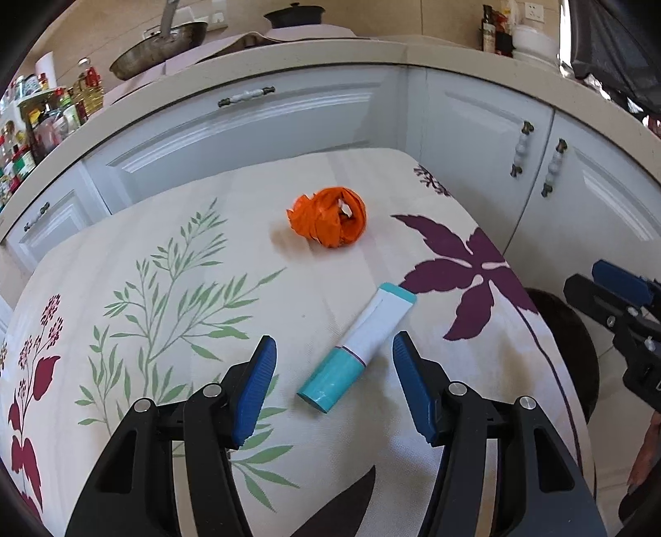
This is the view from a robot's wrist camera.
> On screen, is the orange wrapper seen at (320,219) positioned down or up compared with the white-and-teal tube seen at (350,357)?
Up
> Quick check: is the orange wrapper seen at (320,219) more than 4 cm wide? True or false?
True
